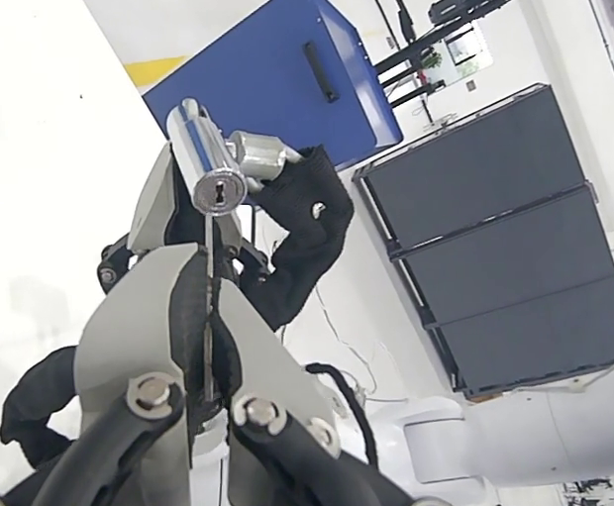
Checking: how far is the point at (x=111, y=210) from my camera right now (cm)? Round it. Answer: Roughly 54 centimetres.
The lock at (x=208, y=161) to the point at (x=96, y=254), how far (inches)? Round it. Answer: They're about 15 inches apart.
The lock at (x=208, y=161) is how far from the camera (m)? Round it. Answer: Looks like 0.17 metres.
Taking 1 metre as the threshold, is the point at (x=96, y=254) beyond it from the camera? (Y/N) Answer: N.
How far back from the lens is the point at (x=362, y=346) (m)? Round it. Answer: Its depth is about 3.02 metres.
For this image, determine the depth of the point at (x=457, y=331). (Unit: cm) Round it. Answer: Around 428 centimetres.
